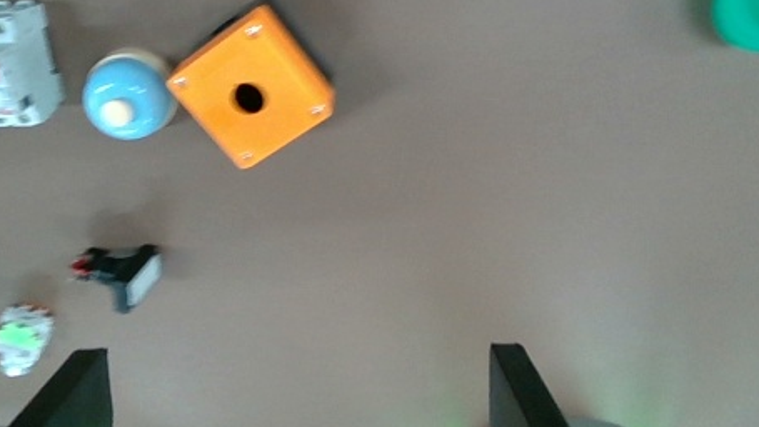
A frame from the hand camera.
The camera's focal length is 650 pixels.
The breaker seen at (2, 74) — how far ahead of the fingertips along the approach axis, in cm? Leave out the unit. -> 24.5
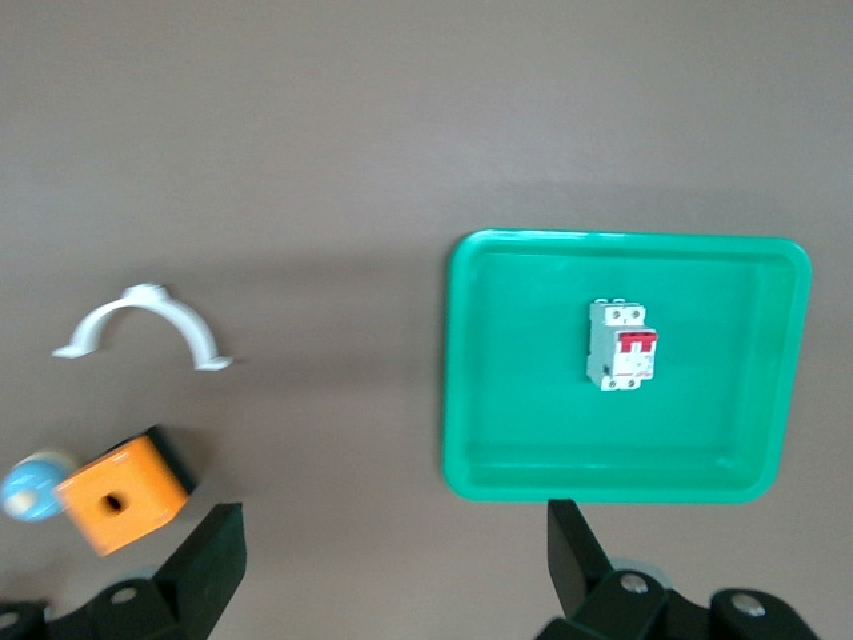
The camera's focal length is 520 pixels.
The breaker seen at (623, 346) — how far ahead of the fingertips along the approach axis, in cm? Leave out the unit. -> 27.3
